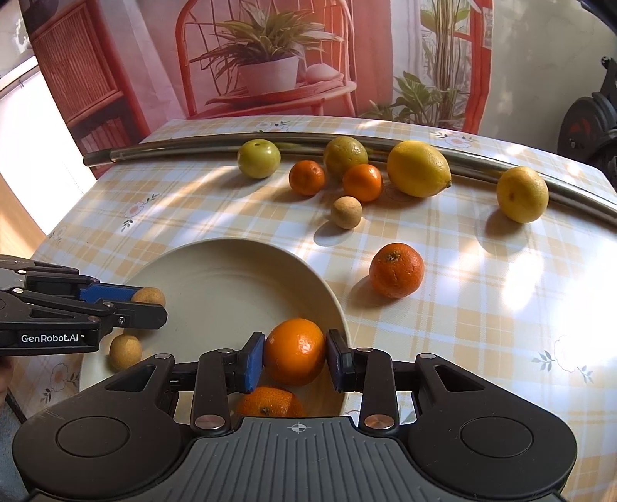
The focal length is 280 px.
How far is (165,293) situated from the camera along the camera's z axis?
22.2 centimetres

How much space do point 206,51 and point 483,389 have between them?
0.700 meters

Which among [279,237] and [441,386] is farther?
[279,237]

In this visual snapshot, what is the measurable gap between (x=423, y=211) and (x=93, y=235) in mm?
392

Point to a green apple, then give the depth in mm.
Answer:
[258,159], 287 mm

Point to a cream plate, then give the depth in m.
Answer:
(215,270), 0.226 m

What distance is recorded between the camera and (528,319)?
0.534 feet

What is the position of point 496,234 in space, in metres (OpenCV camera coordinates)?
(0.185, -0.033, 0.216)

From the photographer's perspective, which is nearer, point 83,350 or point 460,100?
point 83,350

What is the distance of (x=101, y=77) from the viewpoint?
16.80 inches

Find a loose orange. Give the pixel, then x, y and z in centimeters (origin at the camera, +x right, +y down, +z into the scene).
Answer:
(397,270), at (6.6, 0.0, 17.9)

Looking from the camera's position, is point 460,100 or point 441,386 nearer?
point 441,386

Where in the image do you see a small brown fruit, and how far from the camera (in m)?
(150, 297), 0.193 m

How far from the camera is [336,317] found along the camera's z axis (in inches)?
6.63

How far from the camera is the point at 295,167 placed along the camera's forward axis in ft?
0.884

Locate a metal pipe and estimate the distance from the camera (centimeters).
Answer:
[193, 149], 37.4 centimeters

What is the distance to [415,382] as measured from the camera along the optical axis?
0.274 ft

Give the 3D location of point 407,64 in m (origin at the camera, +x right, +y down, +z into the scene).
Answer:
(0.300, -0.550, 0.583)

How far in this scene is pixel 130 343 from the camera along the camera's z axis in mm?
180

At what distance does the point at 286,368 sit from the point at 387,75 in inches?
30.75

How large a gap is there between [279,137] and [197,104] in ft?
1.331

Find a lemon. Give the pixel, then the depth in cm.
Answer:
[418,167], 22.7 cm

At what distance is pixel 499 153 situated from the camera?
11.81 inches
